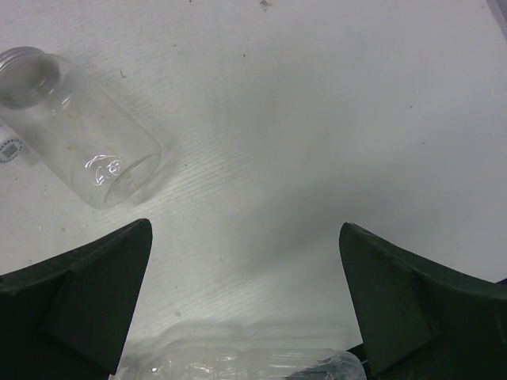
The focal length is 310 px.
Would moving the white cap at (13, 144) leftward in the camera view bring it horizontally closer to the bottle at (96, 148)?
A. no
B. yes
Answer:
A
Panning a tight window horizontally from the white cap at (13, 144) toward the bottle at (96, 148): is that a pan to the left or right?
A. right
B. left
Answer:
A
